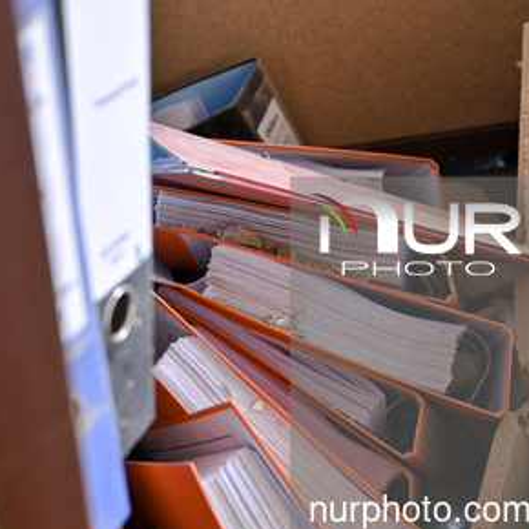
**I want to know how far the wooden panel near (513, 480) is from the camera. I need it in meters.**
0.68 meters.

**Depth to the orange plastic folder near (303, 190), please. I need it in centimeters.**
74 centimeters.

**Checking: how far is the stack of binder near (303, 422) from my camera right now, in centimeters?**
71 centimeters.

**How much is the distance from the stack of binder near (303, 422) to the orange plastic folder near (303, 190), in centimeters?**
16 centimeters.

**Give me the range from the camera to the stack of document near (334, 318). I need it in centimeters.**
72 centimeters.

